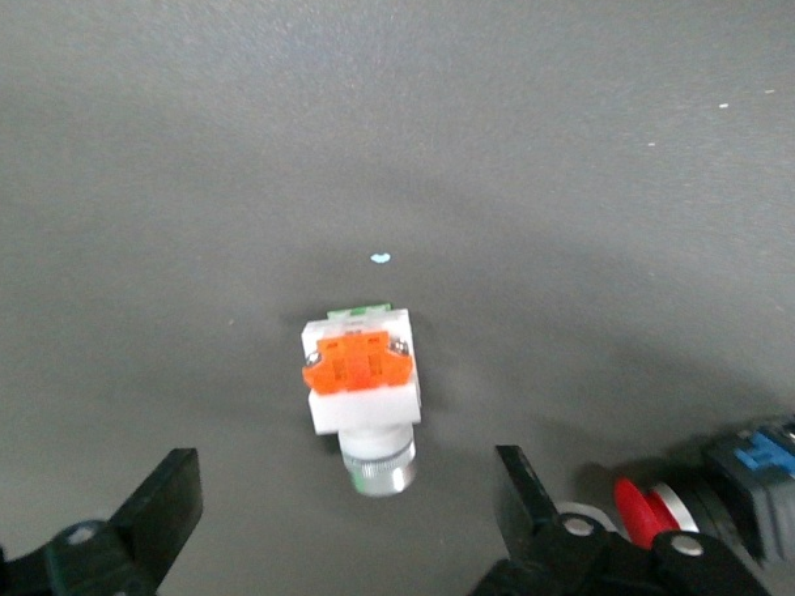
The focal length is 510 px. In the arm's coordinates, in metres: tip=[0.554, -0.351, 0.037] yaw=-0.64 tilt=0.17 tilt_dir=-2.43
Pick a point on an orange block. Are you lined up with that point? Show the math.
Orange block: at (361, 386)
Going straight down, the gripper lands at: (353, 451)
Offset right in the picture ≈ 0.004 m
Offset up in the picture ≈ 0.027 m
Picture right, in the arm's axes = (cos(yaw), sin(yaw)) = (cos(-0.64), sin(-0.64)) = (0.802, -0.597)
Picture up, in the arm's axes = (-sin(yaw), cos(yaw)) = (0.597, 0.802)
Move = offset right × picture right + offset up × picture up = 0.004 × (0.802, -0.597) + 0.027 × (0.597, 0.802) = (0.019, 0.019) m
New position = tip + move = (0.554, -0.351) + (0.019, 0.019) = (0.573, -0.332) m
Distance to move = √(0.019² + 0.019²) = 0.027 m
Lined up (within 0.02 m)? 0.027 ≥ 0.02, so no
